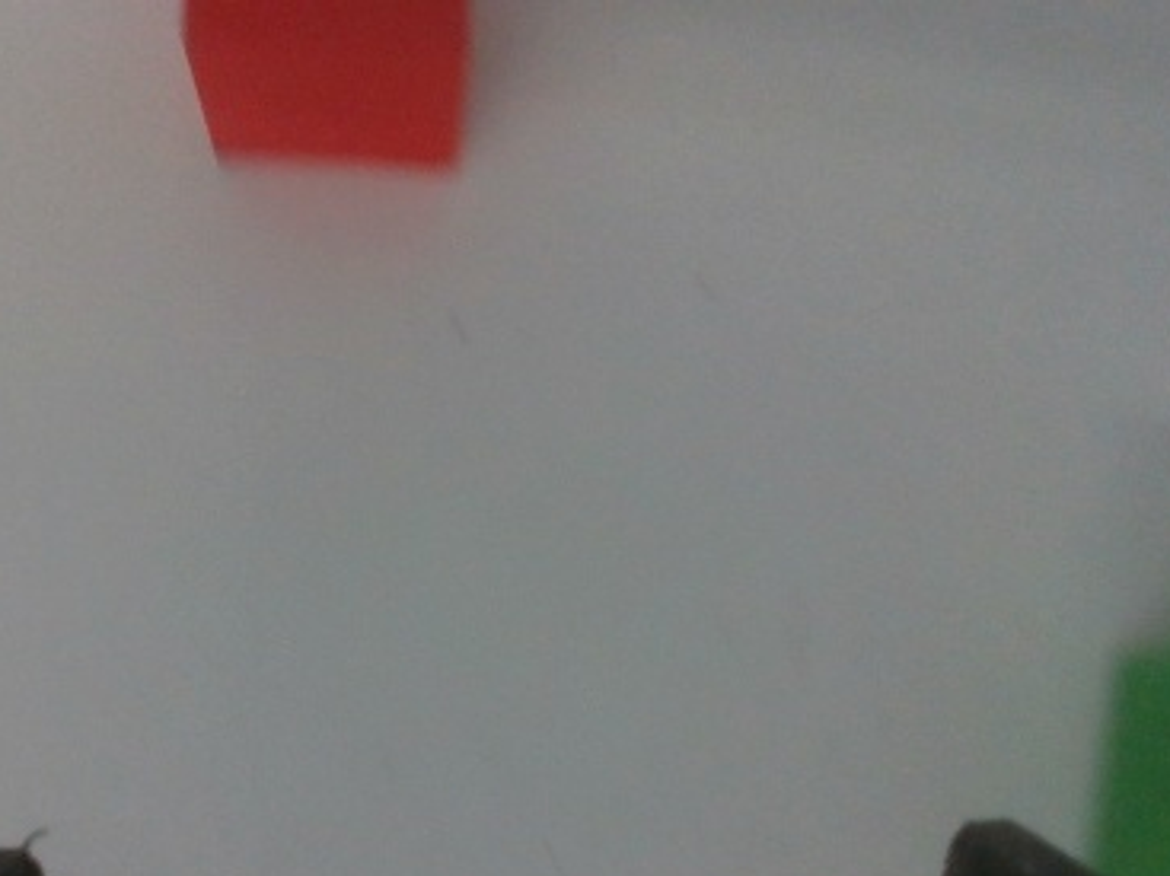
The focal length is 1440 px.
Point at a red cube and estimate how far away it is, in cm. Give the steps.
Location: (326, 74)
Edge pixels: (199, 82), (463, 82)
Span in the image = 463 - 199 = 264 px
Real span ≈ 5.1 cm
Distance = focal length · real span / span in the image = 1440 · 5.1 / 264 = 27.8 cm
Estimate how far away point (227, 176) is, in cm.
30.7
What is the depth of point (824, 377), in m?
0.307
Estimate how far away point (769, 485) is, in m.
0.304
